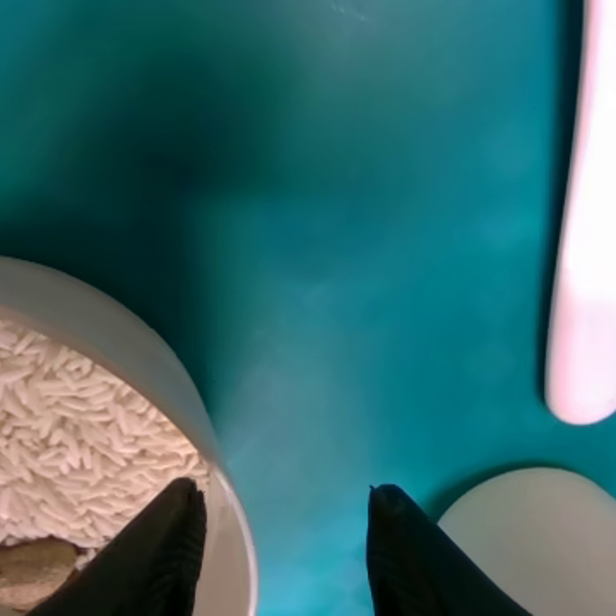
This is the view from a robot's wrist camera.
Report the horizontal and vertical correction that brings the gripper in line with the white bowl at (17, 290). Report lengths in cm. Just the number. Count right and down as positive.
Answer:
[-4.8, -3.1]
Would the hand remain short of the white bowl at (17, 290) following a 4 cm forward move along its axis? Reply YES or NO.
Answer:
NO
